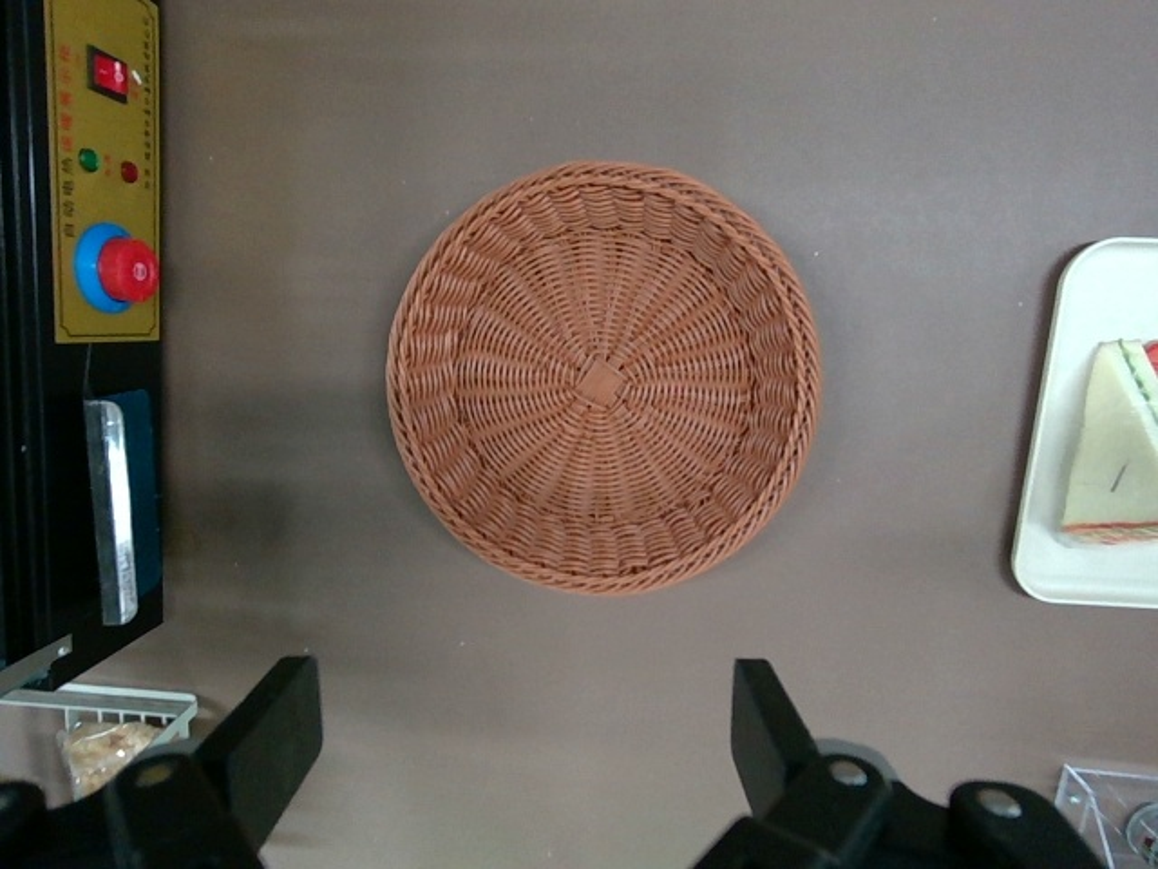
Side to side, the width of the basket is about 0.29 m.
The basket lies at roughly 0.51 m from the camera.
